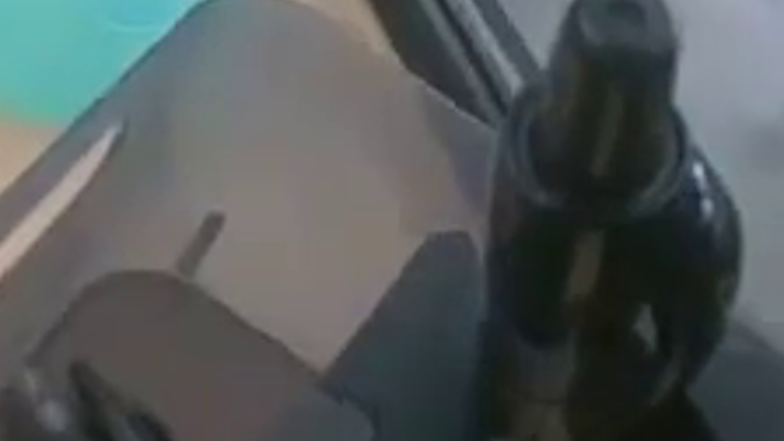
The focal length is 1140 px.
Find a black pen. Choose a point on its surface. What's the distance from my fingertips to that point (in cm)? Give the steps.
Where the fingertips would meet: at (509, 303), depth: about 10.9 cm
Black pen: at (572, 232), depth: about 7.2 cm
Forward = object depth - fingertip depth = 7.2 - 10.9 = -3.7 cm
Right of the fingertips: about 0.0 cm
Down from the fingertips: about -1.1 cm
Straight-line distance = sqrt(forward^2 + right^2 + down^2) = sqrt((-3.7)^2 + 0.0^2 + (-1.1)^2) = 3.9 cm
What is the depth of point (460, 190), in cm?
24.1
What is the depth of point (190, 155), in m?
0.246
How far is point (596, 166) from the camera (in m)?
0.069
